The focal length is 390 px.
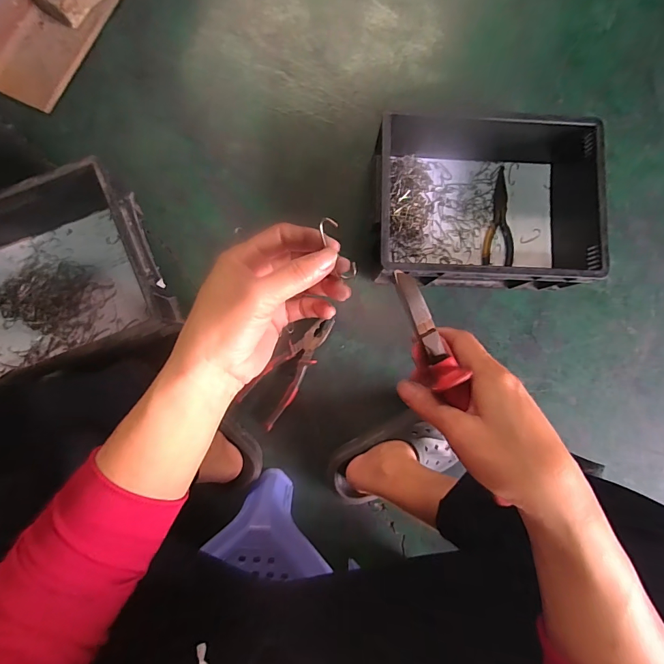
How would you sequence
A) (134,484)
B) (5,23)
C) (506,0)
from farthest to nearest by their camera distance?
(506,0) → (5,23) → (134,484)

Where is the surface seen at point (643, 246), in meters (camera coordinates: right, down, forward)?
(0.558, -0.153, 0.702)

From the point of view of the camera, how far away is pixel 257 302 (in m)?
0.226

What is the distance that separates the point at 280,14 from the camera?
677 millimetres

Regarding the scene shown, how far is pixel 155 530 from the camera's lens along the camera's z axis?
10.59 inches

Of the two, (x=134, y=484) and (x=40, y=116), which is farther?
(x=40, y=116)

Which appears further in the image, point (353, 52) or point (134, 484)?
point (353, 52)

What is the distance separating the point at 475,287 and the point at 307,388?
32.5cm

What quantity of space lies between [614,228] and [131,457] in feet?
2.694

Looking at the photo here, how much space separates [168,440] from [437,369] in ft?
0.564

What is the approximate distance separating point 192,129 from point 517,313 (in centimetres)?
63.7

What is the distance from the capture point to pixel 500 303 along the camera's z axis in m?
0.669

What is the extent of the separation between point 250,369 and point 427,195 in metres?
0.545

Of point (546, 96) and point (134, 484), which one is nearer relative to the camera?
point (134, 484)

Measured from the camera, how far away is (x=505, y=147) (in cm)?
67.3

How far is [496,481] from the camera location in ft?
0.698

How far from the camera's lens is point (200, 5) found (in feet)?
2.228

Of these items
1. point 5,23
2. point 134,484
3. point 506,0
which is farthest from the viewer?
point 506,0

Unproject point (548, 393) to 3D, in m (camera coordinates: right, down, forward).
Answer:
(0.367, 0.104, 0.664)

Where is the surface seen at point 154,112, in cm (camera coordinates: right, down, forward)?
(-30.6, -37.8, 67.6)

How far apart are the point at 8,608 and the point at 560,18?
104.7cm

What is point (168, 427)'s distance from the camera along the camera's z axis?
0.239m

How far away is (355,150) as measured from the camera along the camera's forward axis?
0.669 meters
